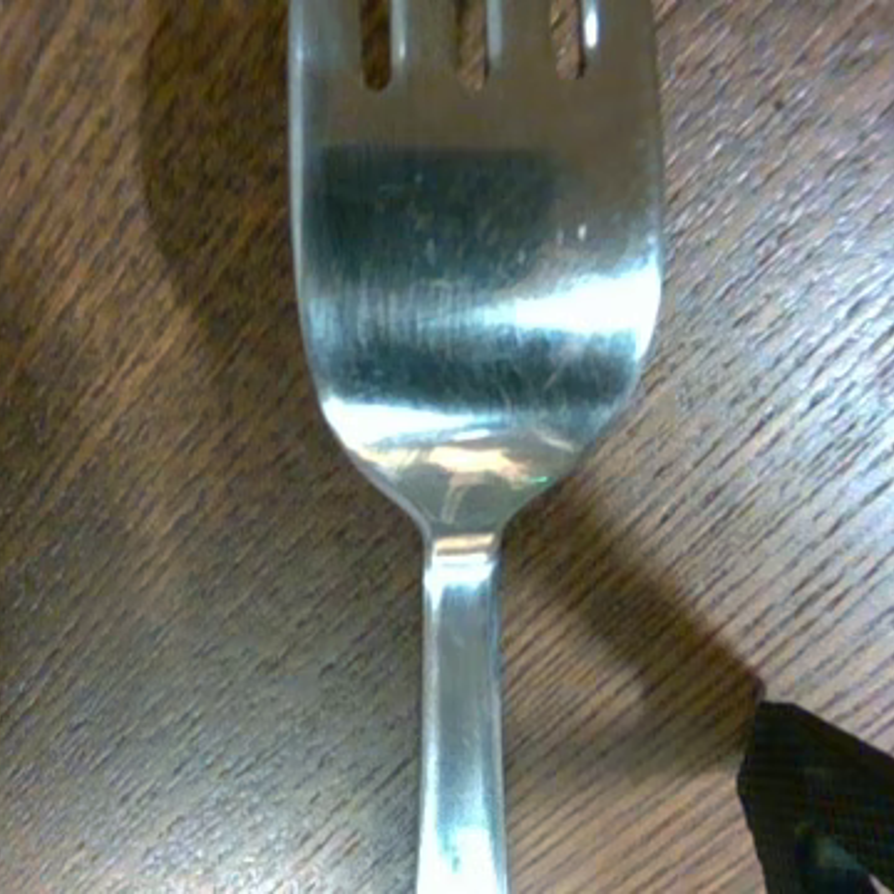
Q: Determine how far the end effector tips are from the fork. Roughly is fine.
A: The gap between the jaw tips and the fork is about 6 cm.
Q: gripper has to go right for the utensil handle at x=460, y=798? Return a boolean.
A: True
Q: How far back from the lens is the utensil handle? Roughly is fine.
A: The distance from the camera to the utensil handle is 9 cm.
